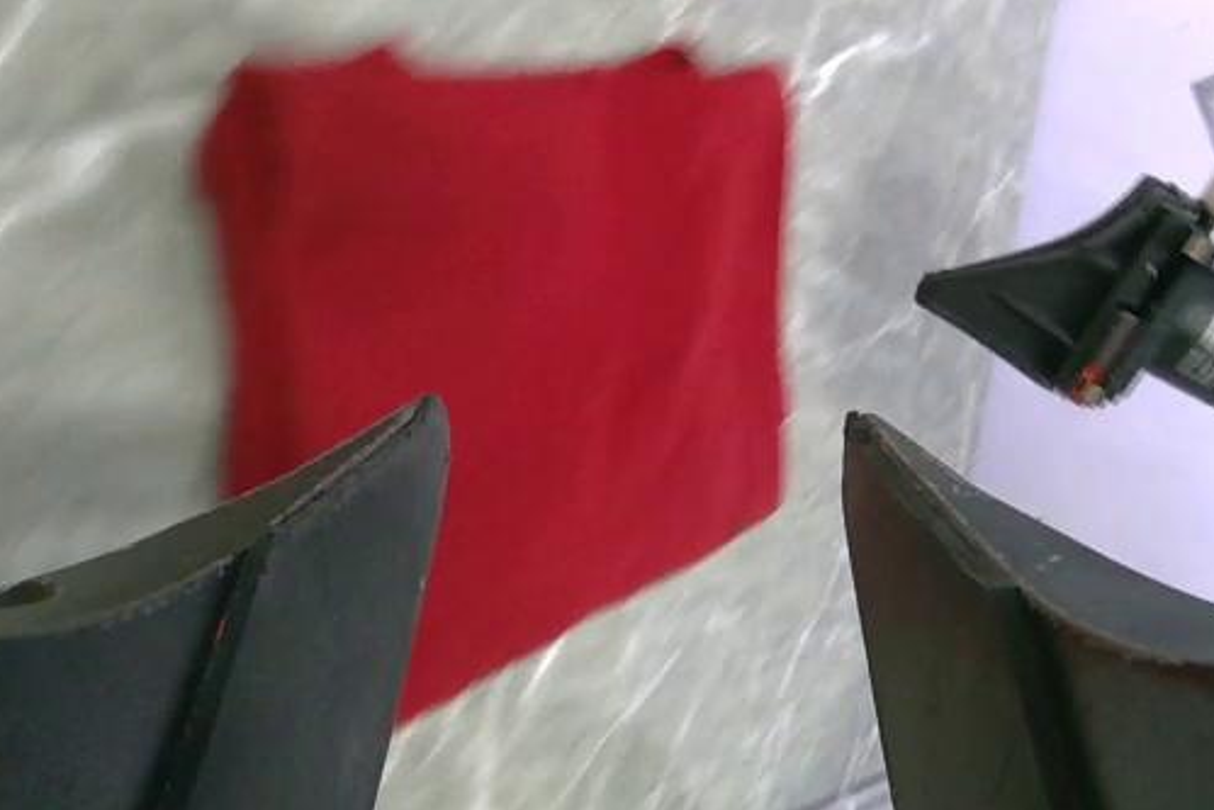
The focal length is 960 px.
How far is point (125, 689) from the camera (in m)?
0.07
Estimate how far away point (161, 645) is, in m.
0.07
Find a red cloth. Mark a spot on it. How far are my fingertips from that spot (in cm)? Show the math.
Where the fingertips would meet: at (642, 428), depth: about 14.9 cm
Red cloth: at (541, 249), depth: about 33.6 cm
Ahead = object depth - fingertip depth = 33.6 - 14.9 = 18.7 cm
Right of the fingertips: about -4.3 cm
Down from the fingertips: about -4.1 cm
Straight-line distance = sqrt(ahead^2 + right^2 + down^2) = sqrt(18.7^2 + (-4.3)^2 + (-4.1)^2) = 19.6 cm
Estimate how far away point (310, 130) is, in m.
0.26
